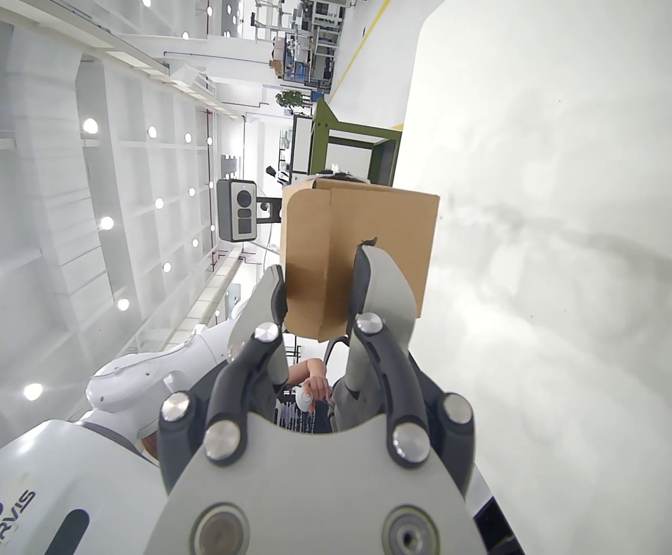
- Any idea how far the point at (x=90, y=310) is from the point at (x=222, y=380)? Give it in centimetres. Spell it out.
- Four hundred eighty-nine centimetres
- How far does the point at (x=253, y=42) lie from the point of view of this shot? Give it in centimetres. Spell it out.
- Three hundred forty-four centimetres
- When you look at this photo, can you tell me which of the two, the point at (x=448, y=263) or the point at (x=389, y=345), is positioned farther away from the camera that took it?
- The point at (x=448, y=263)
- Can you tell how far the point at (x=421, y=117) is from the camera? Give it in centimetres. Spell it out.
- Forty-four centimetres
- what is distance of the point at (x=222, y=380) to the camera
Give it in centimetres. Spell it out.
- Seven centimetres
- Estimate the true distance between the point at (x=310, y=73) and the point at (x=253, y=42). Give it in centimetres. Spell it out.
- Ninety-nine centimetres
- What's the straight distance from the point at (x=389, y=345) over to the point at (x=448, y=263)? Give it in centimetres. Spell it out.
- Thirty-two centimetres
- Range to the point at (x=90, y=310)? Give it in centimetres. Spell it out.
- Three hundred thirty-nine centimetres
